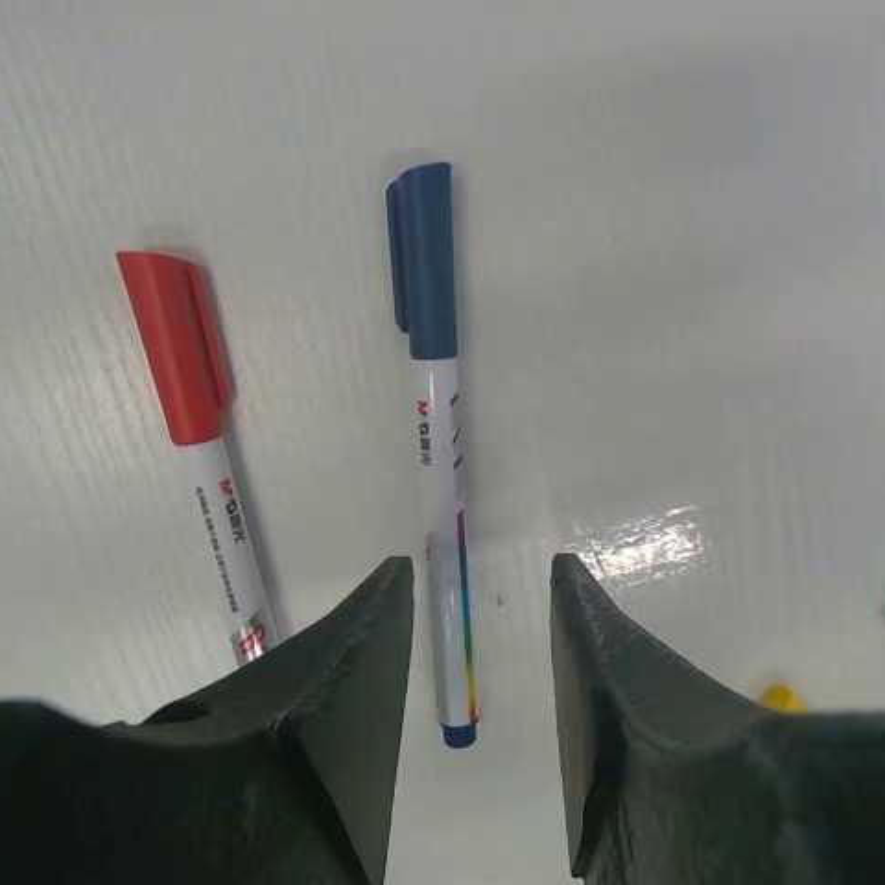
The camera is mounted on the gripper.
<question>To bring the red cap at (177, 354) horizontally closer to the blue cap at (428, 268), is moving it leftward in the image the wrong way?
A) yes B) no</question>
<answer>A)</answer>
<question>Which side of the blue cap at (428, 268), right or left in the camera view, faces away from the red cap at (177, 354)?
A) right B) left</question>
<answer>A)</answer>
